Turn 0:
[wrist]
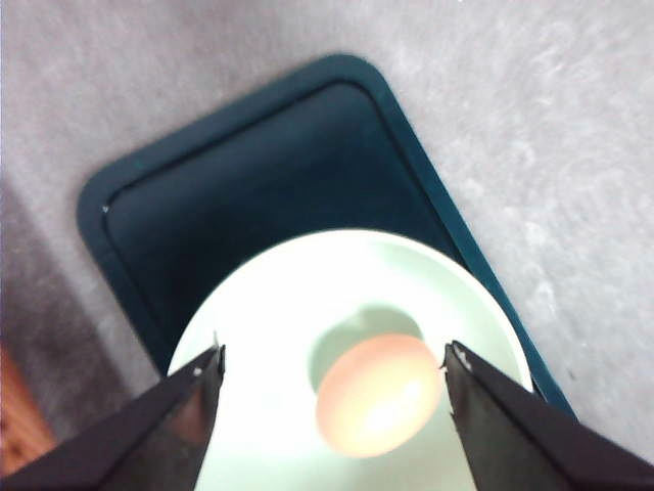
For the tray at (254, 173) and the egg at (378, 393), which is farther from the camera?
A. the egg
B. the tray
B
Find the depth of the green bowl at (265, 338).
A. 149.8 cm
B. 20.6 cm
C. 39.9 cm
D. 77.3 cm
B
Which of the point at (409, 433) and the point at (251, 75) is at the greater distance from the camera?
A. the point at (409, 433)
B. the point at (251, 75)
B
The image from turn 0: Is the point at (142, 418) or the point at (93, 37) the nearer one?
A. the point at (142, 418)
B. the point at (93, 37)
A
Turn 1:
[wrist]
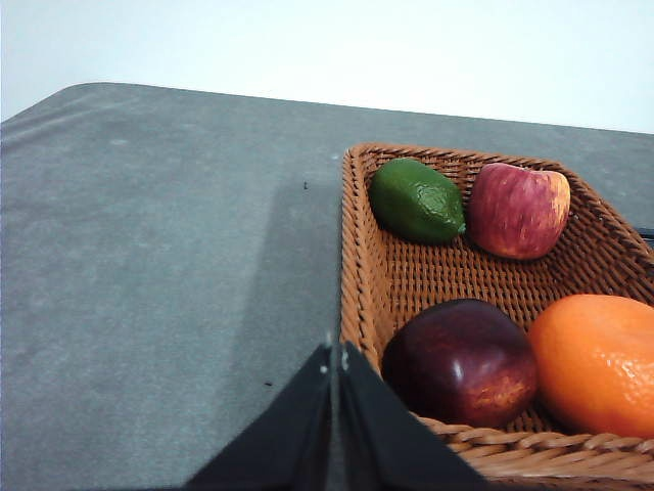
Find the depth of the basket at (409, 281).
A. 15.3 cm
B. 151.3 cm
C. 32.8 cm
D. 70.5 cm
C
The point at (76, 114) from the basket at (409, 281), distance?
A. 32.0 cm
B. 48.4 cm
B
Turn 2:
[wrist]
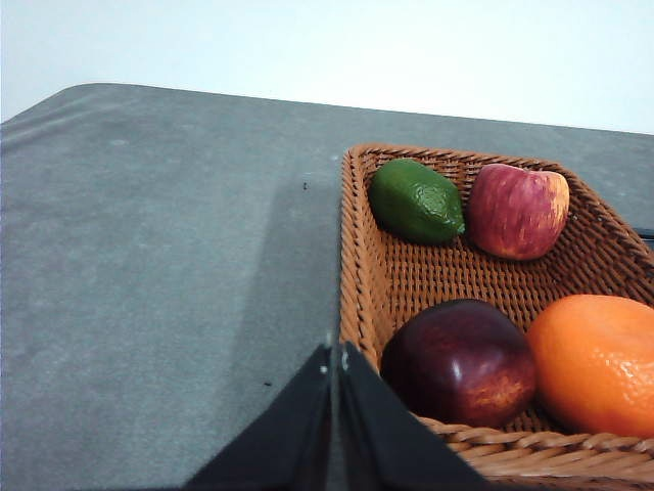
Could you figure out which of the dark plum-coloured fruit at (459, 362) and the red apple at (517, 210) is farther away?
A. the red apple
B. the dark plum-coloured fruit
A
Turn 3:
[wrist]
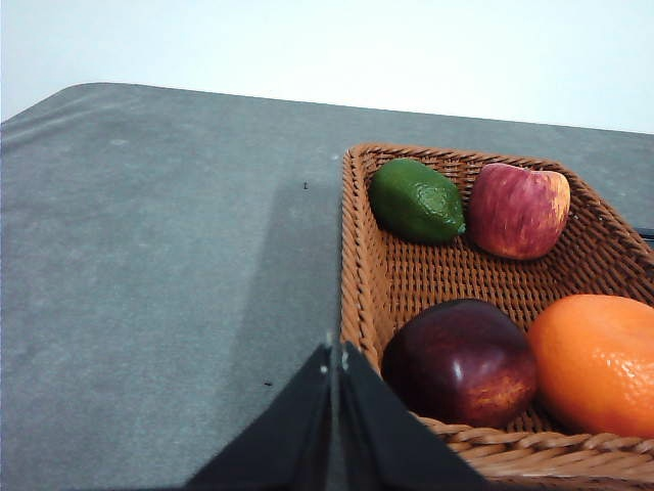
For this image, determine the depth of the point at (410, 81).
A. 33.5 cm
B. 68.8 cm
B
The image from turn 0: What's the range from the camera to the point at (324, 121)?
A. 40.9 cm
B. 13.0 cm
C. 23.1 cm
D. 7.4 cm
C
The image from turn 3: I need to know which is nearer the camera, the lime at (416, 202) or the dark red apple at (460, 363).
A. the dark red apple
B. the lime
A
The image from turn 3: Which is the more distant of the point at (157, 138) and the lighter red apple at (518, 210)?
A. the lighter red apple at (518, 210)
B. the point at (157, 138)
B
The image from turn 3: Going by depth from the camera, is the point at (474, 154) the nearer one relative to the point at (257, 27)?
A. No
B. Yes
B
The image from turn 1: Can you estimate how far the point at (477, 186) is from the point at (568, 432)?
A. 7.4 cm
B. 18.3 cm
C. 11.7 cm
B
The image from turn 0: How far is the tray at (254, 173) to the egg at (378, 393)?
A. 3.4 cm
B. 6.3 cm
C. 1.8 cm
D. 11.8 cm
D
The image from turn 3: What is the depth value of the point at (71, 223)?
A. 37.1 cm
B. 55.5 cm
A
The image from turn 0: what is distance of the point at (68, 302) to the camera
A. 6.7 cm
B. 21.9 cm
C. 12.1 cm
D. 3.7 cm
B
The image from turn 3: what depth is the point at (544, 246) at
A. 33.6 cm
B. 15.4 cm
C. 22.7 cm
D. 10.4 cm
A
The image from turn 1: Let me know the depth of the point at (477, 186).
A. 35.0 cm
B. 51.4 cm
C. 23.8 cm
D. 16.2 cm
A
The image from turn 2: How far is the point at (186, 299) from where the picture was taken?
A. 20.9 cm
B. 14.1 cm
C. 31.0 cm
C
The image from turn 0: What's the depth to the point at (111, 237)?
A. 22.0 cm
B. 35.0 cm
A
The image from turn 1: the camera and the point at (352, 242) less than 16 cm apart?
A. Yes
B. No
B
